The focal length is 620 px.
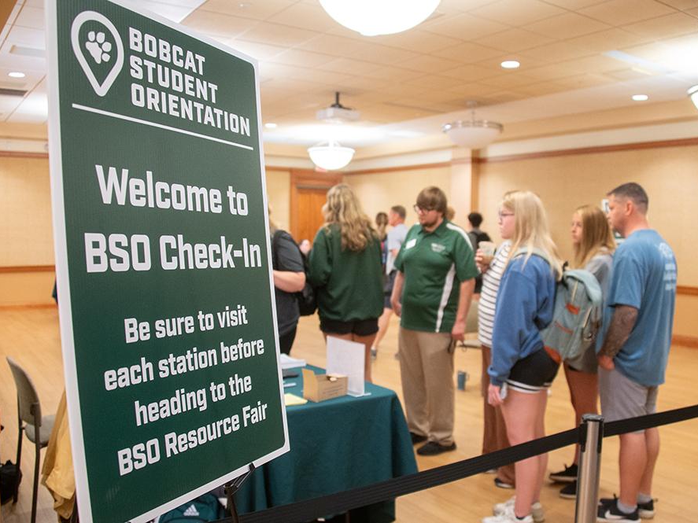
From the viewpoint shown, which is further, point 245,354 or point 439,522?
point 439,522

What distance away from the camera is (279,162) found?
13.2 m

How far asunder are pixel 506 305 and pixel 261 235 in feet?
5.45

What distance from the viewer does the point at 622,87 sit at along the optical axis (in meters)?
7.09

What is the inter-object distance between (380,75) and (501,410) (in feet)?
14.3

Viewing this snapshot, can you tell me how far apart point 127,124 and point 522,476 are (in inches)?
95.2

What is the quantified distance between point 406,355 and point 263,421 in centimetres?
274

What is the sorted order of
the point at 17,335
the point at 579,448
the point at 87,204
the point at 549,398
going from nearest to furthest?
the point at 87,204
the point at 579,448
the point at 549,398
the point at 17,335

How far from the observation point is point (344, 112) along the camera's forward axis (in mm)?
7168

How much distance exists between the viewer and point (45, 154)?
35.1ft

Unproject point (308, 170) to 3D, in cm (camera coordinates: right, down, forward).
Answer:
(-90, -201, 1362)

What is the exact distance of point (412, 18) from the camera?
3027 millimetres

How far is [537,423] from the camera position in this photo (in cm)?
287

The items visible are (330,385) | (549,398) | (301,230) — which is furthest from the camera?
(301,230)

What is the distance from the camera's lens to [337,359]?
263 centimetres

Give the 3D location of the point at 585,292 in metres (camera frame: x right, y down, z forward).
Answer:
(1.02, 0.14, 2.69)

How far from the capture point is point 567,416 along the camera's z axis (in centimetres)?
465

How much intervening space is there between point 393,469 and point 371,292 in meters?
1.41

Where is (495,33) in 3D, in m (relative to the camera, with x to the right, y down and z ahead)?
(1.17, -1.82, 4.97)

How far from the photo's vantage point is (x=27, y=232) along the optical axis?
10683 millimetres

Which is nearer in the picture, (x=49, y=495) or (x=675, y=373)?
(x=49, y=495)

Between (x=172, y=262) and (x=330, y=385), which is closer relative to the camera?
(x=172, y=262)

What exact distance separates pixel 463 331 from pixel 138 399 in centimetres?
293
